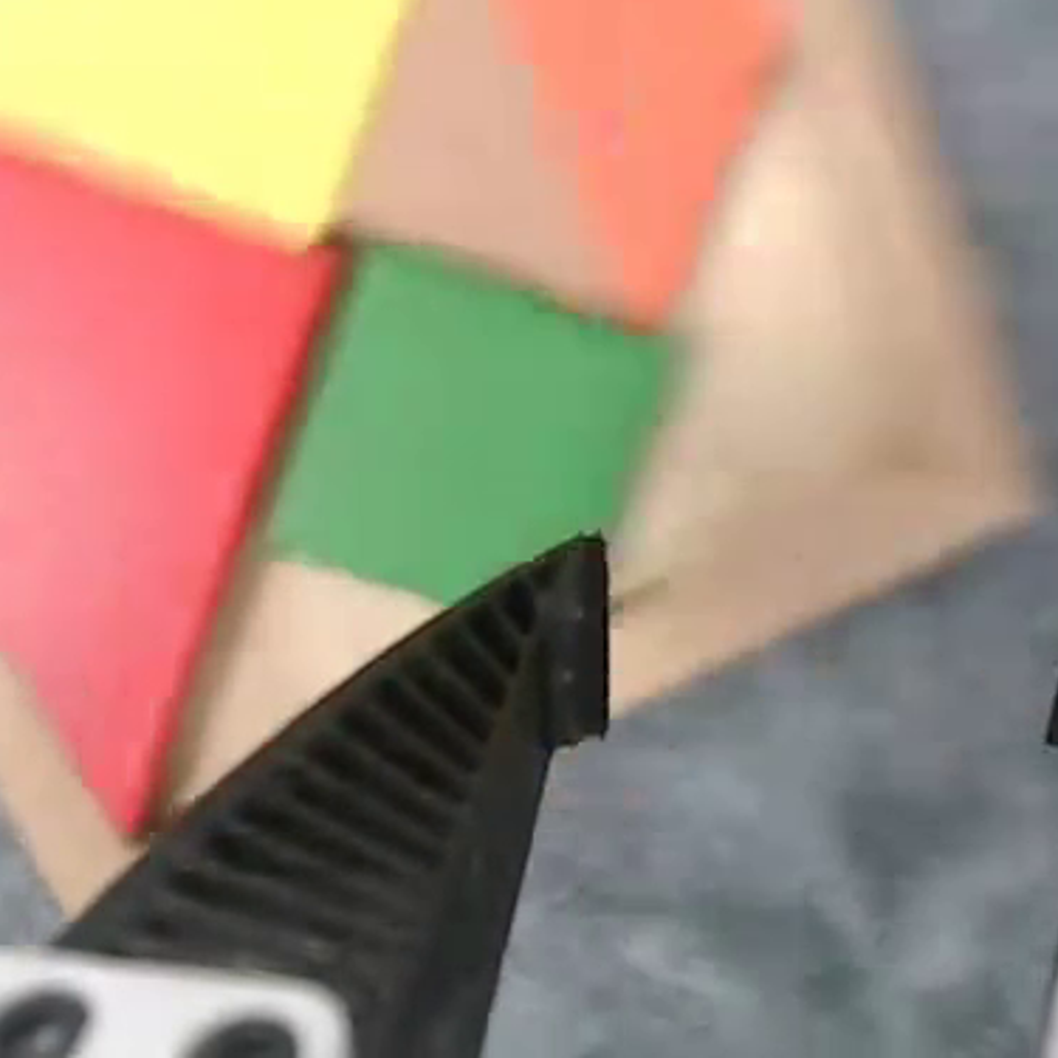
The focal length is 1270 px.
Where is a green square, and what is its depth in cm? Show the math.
Pixel: (458, 438)
Edge pixels: (309, 391), (621, 500)
Apparent size = sqrt((621 - 309)^2 + (500 - 391)^2) = 330 px
Actual size: about 3.7 cm
Depth = focal length * actual size / apparent size = 1270 * 3.7 / 330 = 14.2 cm
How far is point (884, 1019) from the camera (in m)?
0.17
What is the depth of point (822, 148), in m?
0.14
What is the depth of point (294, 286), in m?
0.14
